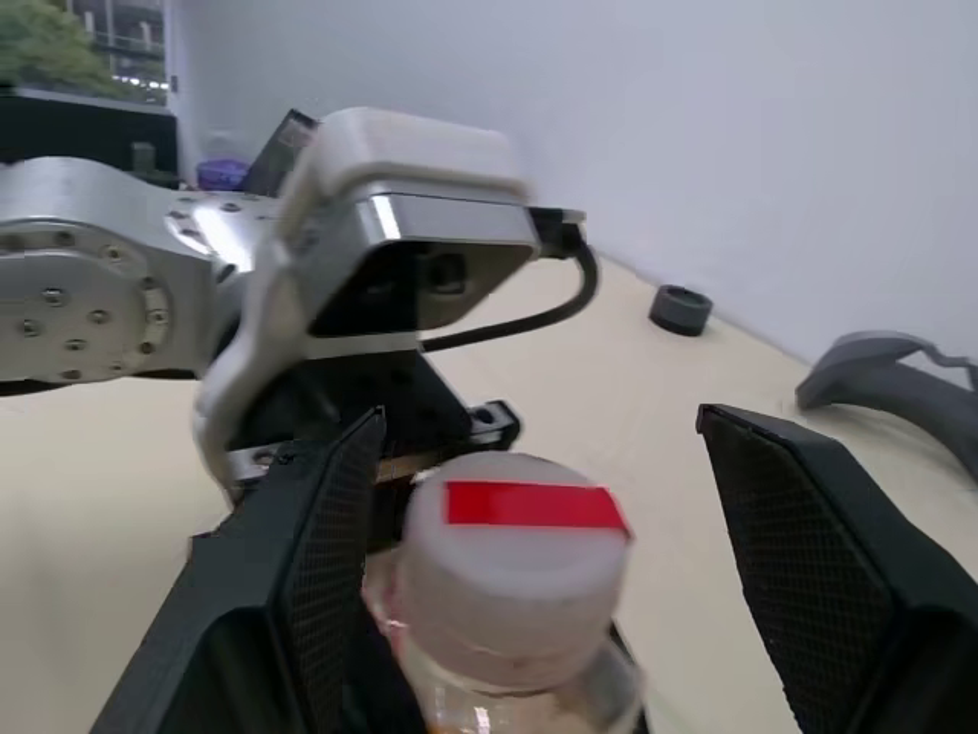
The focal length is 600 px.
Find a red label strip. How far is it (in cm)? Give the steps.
Position in the image: (474, 503)
Endpoints: (447, 500), (619, 511)
Size in pixels = sqrt((619 - 447)^2 + (511 - 500)^2) = 172 px
Actual size: about 3.0 cm
Distance from the camera = focal length * actual size / size in pixels = 600 * 3.0 / 172 = 10.5 cm
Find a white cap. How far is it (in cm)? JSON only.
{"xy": [508, 604], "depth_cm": 9.0}
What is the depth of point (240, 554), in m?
0.063
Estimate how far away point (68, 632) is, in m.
0.236
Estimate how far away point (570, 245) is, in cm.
16.5
